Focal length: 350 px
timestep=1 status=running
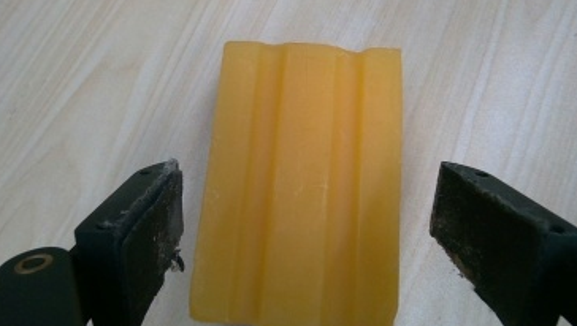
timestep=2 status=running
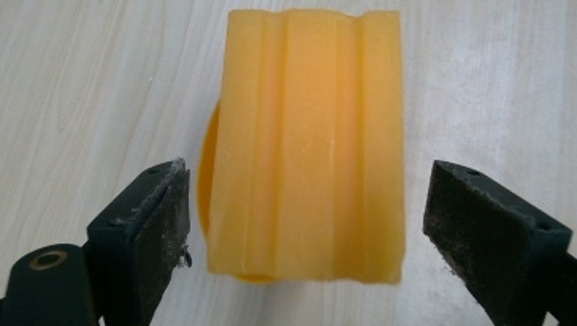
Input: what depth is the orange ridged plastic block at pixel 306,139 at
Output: 129mm
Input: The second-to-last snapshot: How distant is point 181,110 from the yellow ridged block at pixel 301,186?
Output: 78mm
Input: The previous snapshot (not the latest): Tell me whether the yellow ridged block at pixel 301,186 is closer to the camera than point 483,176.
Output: no
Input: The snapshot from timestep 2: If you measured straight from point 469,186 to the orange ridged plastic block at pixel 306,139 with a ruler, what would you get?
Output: 60mm
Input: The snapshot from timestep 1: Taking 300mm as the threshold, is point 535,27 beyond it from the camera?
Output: no
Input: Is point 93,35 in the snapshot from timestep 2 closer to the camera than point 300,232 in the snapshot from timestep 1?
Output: no
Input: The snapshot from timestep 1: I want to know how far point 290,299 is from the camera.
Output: 115mm
